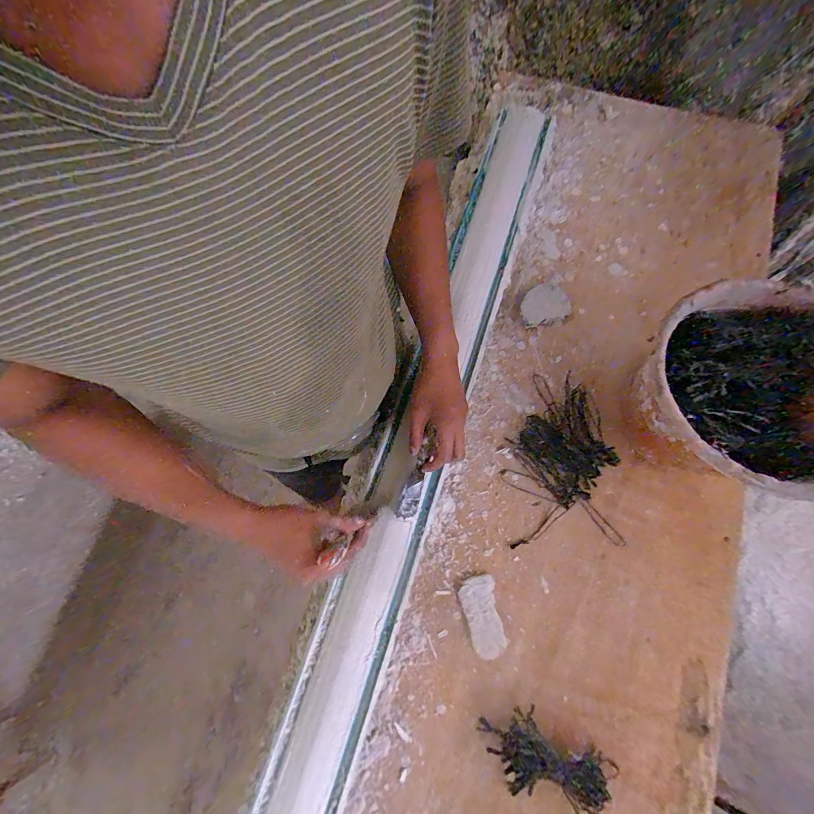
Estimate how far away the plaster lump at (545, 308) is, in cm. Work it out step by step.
Edges: (519, 305), (571, 305)
True size ~ 9.5 cm
Apparent size = 571 - 519 = 52 px
Focal length ~ 370 px
Depth = focal length * true size / apparent size = 370 * 9.5 / 52 = 67.6 cm
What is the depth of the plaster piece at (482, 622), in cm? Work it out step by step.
Edges: (472, 576), (492, 660)
True size ~ 12.9 cm
Apparent size = sqrt((492 - 472)**2 + (660 - 576)**2) = 86 px
Depth = focal length * true size / apparent size = 370 * 12.9 / 86 = 55.5 cm
